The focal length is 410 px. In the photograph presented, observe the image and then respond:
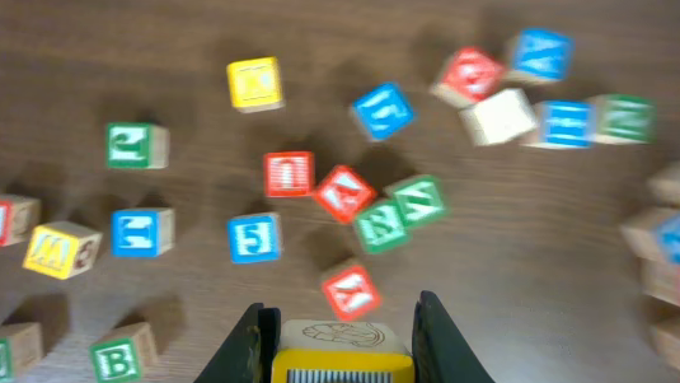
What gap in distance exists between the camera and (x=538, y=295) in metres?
0.320

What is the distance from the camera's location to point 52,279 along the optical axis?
0.998 feet

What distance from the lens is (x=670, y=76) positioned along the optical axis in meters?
0.316

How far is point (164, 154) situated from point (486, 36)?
0.254m

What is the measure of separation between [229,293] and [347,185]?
123 mm

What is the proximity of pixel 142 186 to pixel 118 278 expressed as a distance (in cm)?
7.1

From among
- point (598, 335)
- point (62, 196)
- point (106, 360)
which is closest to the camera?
point (106, 360)

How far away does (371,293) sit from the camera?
28.4 centimetres

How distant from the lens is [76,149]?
300 millimetres

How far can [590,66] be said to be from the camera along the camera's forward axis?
0.313 metres

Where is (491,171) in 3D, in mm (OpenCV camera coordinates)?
(114, -16, 313)

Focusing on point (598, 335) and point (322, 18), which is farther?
point (598, 335)

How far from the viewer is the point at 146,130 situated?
272mm

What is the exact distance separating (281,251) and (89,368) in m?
0.170

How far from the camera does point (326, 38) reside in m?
0.303

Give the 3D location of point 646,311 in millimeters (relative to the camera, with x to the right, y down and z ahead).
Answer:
(238, 93, 325)

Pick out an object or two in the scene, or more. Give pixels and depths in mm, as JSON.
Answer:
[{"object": "yellow cube", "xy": [338, 376], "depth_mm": 80}]

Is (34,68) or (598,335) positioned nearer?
(34,68)
